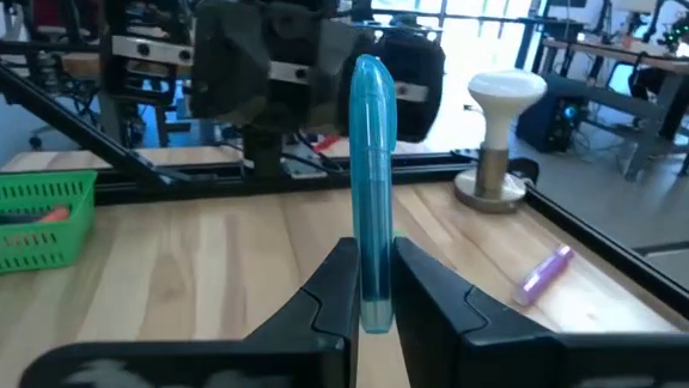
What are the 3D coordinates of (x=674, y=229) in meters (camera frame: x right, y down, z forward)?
(1.854, 0.199, 2.171)

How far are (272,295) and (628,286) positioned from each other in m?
0.37

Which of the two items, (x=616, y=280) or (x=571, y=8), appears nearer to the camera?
(x=616, y=280)

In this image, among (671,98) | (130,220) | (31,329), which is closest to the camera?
(31,329)

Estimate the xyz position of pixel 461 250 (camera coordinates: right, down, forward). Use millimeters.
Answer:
(133, 65, 446)

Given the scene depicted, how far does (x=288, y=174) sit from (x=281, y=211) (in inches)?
2.62

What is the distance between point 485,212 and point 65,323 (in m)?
0.48

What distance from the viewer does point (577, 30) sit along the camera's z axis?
3336 mm

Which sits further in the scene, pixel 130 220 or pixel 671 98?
pixel 671 98

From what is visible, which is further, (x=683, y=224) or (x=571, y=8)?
(x=571, y=8)

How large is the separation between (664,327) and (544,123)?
305.2 centimetres

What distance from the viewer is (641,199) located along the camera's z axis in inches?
98.00

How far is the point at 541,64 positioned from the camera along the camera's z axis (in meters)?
3.59

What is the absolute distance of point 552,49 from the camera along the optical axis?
341.6 centimetres

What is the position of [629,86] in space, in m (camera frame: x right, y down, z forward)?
(2.141, -0.803, 2.892)

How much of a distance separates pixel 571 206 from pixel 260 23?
8.449ft

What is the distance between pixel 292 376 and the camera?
35 mm

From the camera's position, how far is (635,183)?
8.919 ft

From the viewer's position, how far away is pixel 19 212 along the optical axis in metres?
0.42

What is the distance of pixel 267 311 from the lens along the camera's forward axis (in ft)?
1.12

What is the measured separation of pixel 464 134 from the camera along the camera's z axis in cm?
325.6

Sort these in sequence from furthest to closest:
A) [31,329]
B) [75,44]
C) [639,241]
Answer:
1. [639,241]
2. [75,44]
3. [31,329]
